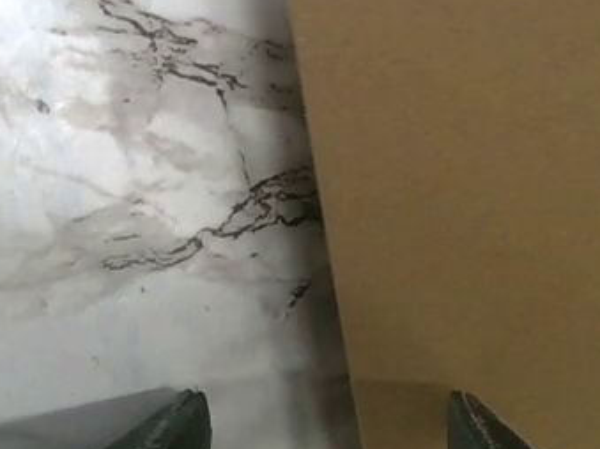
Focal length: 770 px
In terms of depth, which comes first from the camera: point [66, 172] or point [278, 11]?
A: point [66, 172]
B: point [278, 11]
A
What is the depth value of point [103, 94]?
A: 30 cm
B: 6 cm
C: 13 cm
C
Compute the depth of point [2, 179] in camera coordinates.
A: 21 cm
B: 12 cm
C: 7 cm
D: 37 cm
B
In this image, is point [216, 92] over 6 cm away from the camera?
A: No
B: Yes
B
